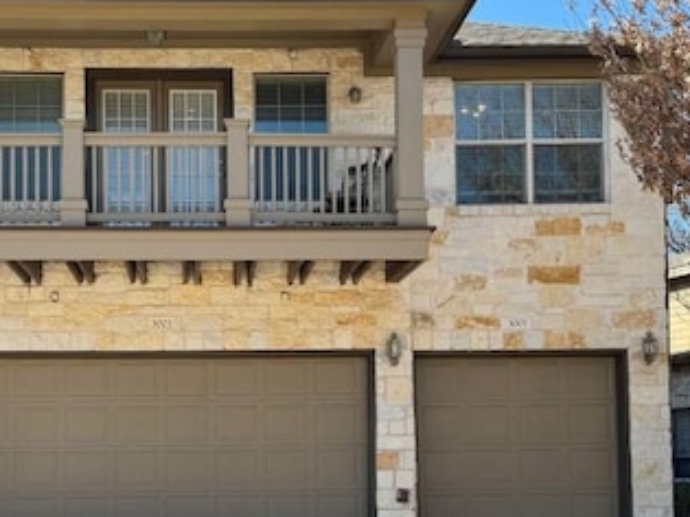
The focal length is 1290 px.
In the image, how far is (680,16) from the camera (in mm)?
11461

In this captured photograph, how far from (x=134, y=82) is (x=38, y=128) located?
4.01 feet

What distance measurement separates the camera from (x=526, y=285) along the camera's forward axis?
14.7 metres

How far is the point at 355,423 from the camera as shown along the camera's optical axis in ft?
47.7

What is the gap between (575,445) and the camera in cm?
1479

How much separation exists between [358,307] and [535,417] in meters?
2.42

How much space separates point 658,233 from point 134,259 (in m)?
6.02

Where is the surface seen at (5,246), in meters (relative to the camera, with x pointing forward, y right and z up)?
(12.68, -3.36, 0.12)

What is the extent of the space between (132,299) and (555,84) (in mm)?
5435

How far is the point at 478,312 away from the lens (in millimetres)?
14611

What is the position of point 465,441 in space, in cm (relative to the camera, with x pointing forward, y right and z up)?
(1468, 137, -208)

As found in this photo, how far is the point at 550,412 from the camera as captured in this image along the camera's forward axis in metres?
14.8

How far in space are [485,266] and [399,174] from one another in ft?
6.61

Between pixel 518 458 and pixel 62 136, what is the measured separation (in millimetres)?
6208

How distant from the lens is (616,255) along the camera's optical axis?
14.8 meters

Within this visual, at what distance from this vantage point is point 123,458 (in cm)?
1424

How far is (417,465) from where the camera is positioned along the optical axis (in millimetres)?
14451

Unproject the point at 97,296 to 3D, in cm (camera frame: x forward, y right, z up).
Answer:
(1425, -275, -43)
